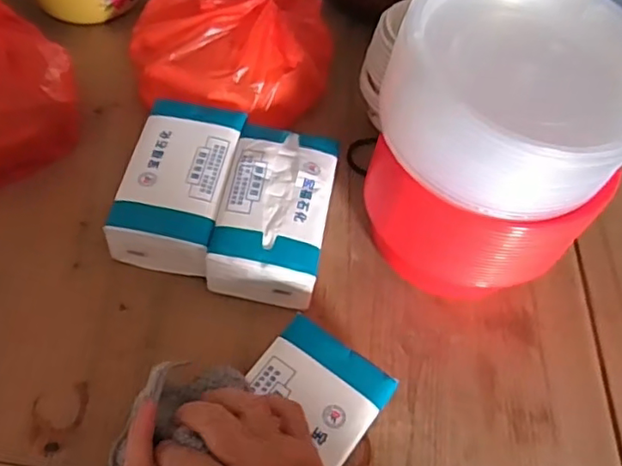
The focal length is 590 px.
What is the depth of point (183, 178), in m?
0.50
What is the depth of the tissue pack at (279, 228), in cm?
52.1
